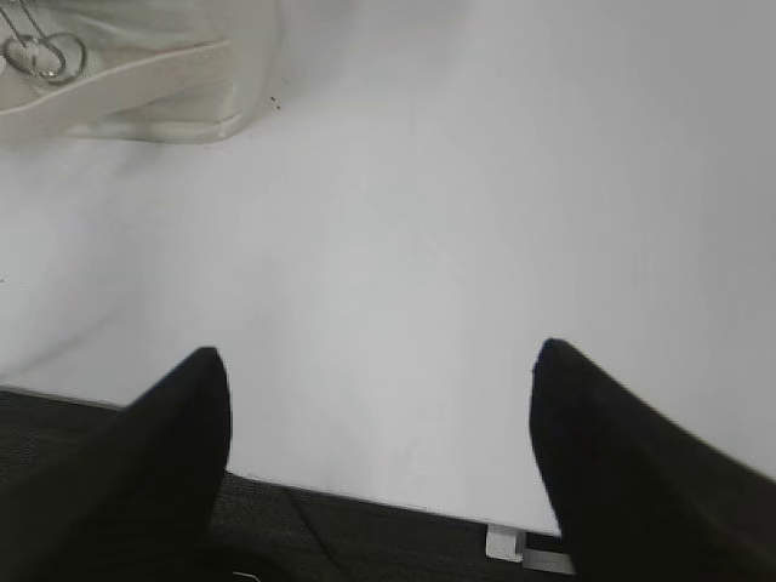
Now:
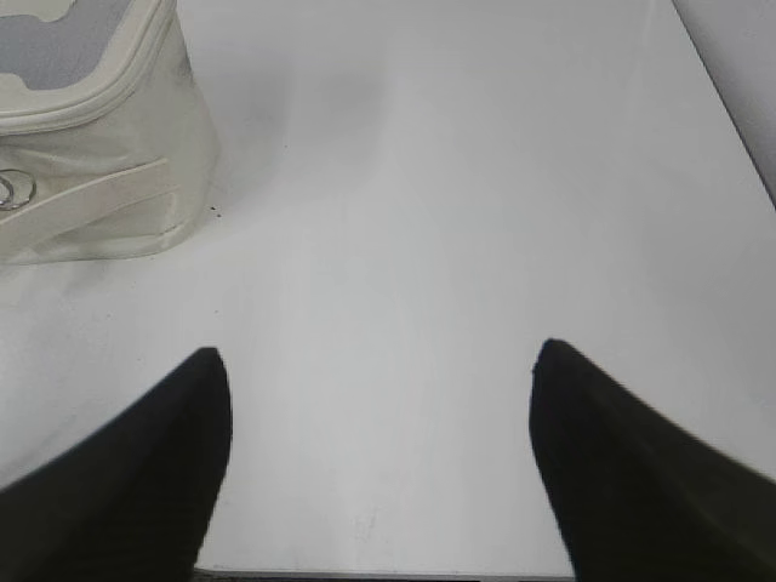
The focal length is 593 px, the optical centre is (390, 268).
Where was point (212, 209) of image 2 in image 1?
[272, 99]
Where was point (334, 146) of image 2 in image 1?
[412, 39]
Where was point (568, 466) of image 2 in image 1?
on the gripper
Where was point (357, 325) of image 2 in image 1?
[414, 249]
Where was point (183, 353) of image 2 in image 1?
[232, 254]
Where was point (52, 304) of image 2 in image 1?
[103, 185]
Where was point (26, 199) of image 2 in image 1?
[77, 72]
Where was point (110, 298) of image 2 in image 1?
[162, 186]
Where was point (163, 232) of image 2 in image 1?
[219, 120]
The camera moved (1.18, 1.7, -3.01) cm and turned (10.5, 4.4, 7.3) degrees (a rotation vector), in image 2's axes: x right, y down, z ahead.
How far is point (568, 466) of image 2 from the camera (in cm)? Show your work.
In image 1: it moves with the camera, so can't triangulate
Depth ≈ 10.3 cm
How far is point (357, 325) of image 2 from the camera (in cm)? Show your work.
In image 1: (414, 249)
Lens distortion: small
Corrected for the turn = (414, 249) rotated by (-10.5, -4.4, -7.3) degrees = (373, 358)
Parallax in y = 358 − 325 = 33 px
Pixels from centre = 358 − 268 = 90 px
Depth = (focal length × move down − pixels from centre × move ahead) ÷ parallax = (593 × 1.7 − 90 × (-3.01)) ÷ 33 = (1008.1 − (-270.9)) ÷ 33 = 1279 ÷ 33 = 38.8 cm
